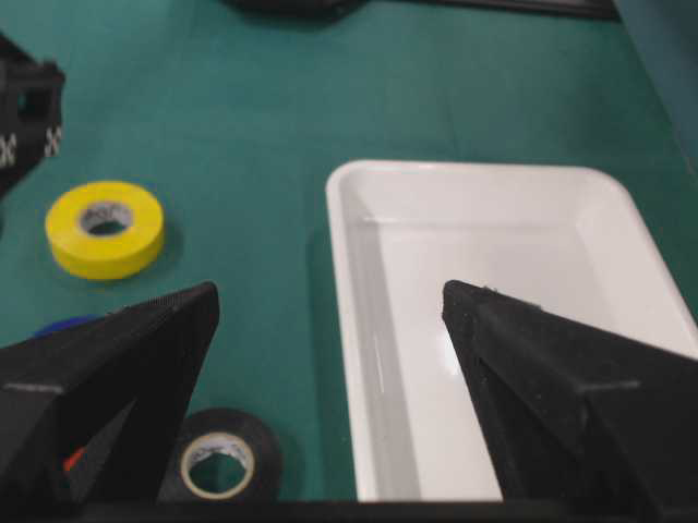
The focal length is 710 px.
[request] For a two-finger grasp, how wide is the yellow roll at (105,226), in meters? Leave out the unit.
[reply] 0.070
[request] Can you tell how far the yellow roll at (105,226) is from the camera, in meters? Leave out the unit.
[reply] 0.476
